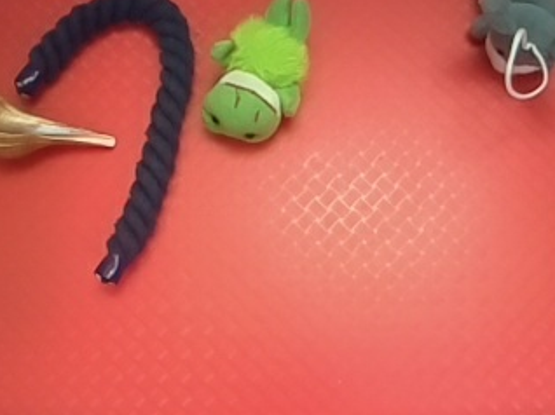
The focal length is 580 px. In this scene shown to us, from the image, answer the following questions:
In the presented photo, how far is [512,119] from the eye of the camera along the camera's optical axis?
0.30m

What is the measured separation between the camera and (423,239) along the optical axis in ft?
0.95

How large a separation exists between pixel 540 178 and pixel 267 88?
0.15m

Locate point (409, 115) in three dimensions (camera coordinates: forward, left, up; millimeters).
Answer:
(304, -68, 48)

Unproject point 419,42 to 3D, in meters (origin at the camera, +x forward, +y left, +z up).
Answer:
(0.313, -0.075, 0.088)

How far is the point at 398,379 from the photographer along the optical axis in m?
0.27

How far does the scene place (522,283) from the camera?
0.922 feet

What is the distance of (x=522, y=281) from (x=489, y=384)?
55 mm

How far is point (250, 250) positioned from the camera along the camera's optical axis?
0.29 meters

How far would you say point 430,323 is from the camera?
0.28 m

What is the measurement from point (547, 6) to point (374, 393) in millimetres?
213

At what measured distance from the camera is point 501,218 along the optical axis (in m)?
0.29

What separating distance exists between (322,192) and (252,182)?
0.04 metres

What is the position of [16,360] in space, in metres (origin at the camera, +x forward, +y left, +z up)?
(0.290, 0.133, -0.076)

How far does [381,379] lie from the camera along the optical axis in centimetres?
27.5

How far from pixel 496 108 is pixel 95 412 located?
0.848 ft

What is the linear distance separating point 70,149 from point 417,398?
0.720 ft

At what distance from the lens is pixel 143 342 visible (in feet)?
0.94
